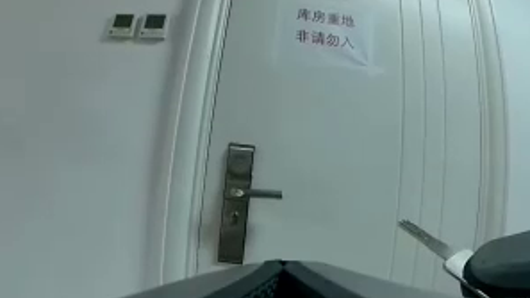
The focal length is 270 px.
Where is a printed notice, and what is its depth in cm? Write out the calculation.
Position in the image: (320, 34)
Edge pixels: (276, 28), (371, 36)
Span in the image = sqrt((371 - 276)^2 + (36 - 28)^2) = 95 px
Real span: about 29.9 cm
Depth = focal length * real span / span in the image = 270 * 29.9 / 95 = 85.0 cm
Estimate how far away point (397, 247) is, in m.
0.727
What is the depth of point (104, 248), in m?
0.657
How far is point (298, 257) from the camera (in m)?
0.703
